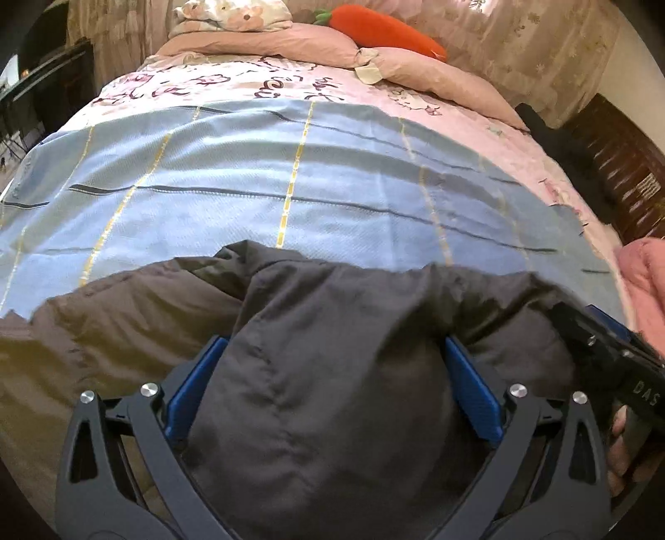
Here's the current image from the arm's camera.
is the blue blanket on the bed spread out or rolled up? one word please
spread

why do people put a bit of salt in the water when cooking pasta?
it seasons the pasta from the inside as it cooks, so it tastes less bland.

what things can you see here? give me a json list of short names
["bed", "blue blanket with yellow lines", "pink patterned bedding", "pillows", "carrot-shaped plush", "dark puffy fabric item", "curtains", "gripper jaws"]

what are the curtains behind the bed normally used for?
they're used to block out light and give some privacy.

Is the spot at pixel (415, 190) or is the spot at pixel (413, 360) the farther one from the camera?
The spot at pixel (415, 190) is further.

